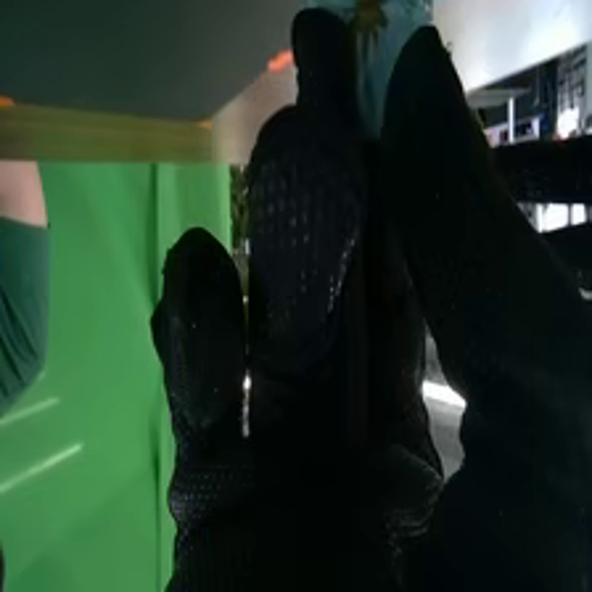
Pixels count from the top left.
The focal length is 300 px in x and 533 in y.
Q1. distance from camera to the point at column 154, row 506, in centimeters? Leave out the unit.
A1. 124.9

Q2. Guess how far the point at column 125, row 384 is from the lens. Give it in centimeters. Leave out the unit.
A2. 115.3

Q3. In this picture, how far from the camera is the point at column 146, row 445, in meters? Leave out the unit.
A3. 1.217

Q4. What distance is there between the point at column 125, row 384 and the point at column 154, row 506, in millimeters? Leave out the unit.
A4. 326

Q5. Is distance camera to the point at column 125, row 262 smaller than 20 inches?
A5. No

